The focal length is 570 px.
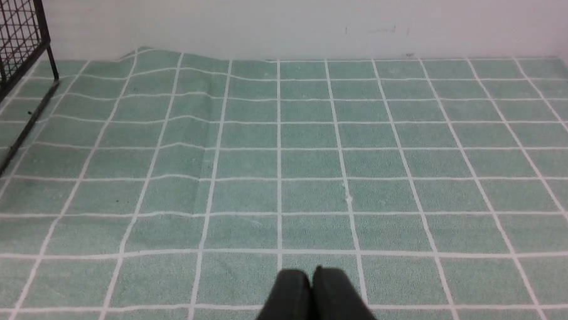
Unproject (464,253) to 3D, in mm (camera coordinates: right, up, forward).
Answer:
(116, -60, 364)

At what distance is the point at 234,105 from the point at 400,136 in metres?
0.154

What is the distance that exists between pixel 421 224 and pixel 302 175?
9.8 centimetres

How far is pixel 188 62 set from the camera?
0.580m

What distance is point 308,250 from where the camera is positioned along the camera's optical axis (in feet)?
1.202

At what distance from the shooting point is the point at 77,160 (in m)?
0.450

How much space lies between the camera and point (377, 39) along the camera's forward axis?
594 millimetres

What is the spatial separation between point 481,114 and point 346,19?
0.168 meters

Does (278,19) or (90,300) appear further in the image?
(278,19)

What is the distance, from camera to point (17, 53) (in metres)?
0.557

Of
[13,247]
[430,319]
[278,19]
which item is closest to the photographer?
[430,319]

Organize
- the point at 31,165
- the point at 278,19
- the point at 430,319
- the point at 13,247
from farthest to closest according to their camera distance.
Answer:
the point at 278,19 > the point at 31,165 > the point at 13,247 > the point at 430,319

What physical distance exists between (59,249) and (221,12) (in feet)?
0.983

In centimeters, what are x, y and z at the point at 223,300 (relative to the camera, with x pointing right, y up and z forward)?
(-3.5, -8.2, 33.3)

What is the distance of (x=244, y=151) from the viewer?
462 mm

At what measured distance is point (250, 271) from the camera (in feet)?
1.151

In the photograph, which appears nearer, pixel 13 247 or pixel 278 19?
pixel 13 247

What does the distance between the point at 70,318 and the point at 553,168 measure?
36.1cm

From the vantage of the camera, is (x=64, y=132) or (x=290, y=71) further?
(x=290, y=71)

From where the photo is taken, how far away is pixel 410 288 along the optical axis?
34.0 centimetres

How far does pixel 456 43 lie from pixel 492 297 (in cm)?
33.9

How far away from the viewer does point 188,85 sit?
0.545m

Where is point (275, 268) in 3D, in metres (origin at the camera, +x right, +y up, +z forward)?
(-0.005, -0.067, 0.353)
